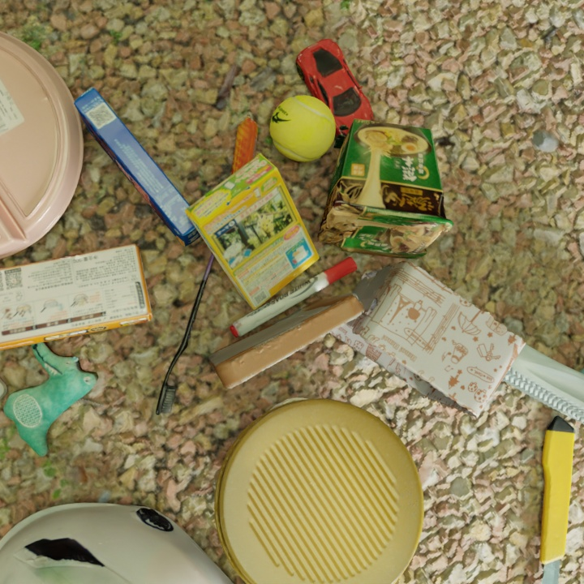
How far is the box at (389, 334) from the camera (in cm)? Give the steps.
Edges: (211, 354), (499, 384)
Physical size: about 26.5 cm
Size in pixels = sqrt((499 - 211)^2 + (384 - 354)^2) = 290 px
Focal length: about 740 px
Distance from the camera = focal length * physical size / size in pixels = 740 * 26.5 / 290 = 67.6 cm
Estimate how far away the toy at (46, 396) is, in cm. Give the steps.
Edges: (75, 357), (20, 437)
Physical size: about 9.4 cm
Size in pixels = sqrt((75 - 20)^2 + (437 - 357)^2) = 97 px
Distance from the camera = focal length * physical size / size in pixels = 740 * 9.4 / 97 = 71.7 cm
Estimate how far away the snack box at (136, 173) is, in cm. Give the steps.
Edges: (80, 95), (197, 239)
Physical size: about 17.7 cm
Size in pixels = sqrt((197 - 80)^2 + (239 - 95)^2) = 186 px
Distance from the camera = focal length * physical size / size in pixels = 740 * 17.7 / 186 = 70.4 cm
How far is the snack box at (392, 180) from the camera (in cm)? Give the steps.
Edges: (384, 122), (384, 255)
Physical size: about 13.1 cm
Size in pixels = 255 - 122 = 133 px
Distance from the camera = focal length * physical size / size in pixels = 740 * 13.1 / 133 = 72.9 cm
